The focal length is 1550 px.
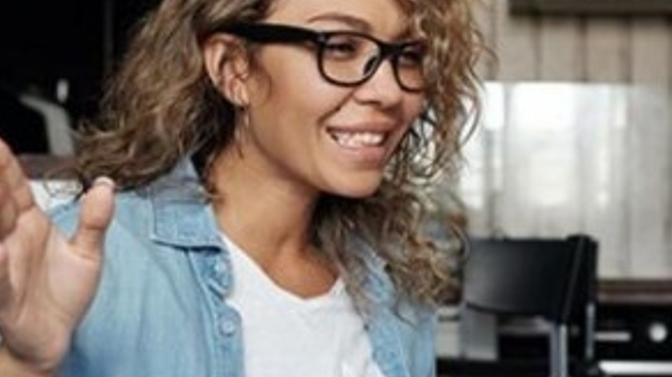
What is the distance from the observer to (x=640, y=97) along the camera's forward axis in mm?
4837

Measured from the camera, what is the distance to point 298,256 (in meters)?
1.32

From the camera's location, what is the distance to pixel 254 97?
4.16 feet

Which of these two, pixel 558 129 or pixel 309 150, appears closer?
pixel 309 150

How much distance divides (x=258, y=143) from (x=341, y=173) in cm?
9

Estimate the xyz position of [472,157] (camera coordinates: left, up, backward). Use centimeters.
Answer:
(-43, 10, -491)

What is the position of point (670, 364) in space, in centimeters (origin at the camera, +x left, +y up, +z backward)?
(-90, -47, -412)

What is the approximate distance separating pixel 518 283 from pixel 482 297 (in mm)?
93

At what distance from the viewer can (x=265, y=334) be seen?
1.21 meters

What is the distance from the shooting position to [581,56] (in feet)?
15.9

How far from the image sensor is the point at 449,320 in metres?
4.14

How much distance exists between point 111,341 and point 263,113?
0.80 ft

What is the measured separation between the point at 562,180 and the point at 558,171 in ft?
0.11

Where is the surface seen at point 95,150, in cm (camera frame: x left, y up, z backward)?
(20, 3, -134)

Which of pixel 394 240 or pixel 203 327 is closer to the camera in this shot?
pixel 203 327

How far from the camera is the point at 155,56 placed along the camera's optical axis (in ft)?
4.43

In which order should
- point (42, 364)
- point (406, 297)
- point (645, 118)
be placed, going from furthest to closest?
1. point (645, 118)
2. point (406, 297)
3. point (42, 364)

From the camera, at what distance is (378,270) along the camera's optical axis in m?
1.37

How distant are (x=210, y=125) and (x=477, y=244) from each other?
2.30 metres

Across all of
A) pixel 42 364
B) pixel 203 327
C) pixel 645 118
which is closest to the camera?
pixel 42 364

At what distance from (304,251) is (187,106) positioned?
0.16 meters

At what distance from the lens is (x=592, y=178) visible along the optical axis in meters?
4.85

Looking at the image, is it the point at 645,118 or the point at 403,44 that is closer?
the point at 403,44
